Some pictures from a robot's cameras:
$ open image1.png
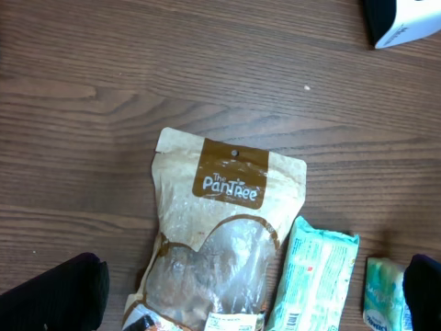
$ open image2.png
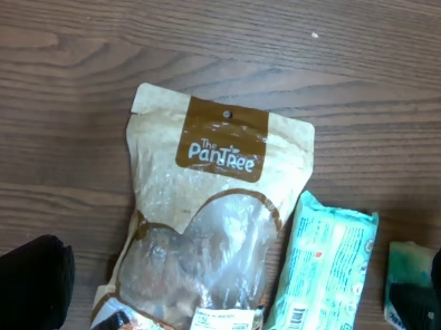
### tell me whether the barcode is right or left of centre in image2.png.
right

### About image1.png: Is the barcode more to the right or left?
right

